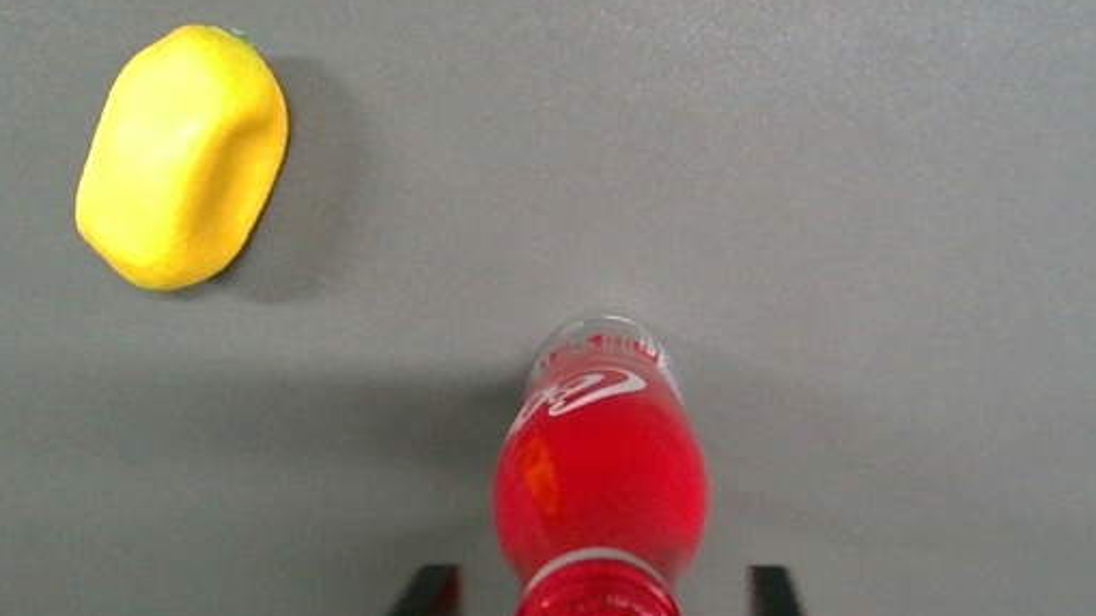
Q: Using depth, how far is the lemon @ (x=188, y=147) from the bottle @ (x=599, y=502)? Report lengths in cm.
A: 16.6 cm.
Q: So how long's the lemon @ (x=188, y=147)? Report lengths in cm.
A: 7.9 cm.
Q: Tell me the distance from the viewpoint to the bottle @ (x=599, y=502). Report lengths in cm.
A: 15.4 cm.
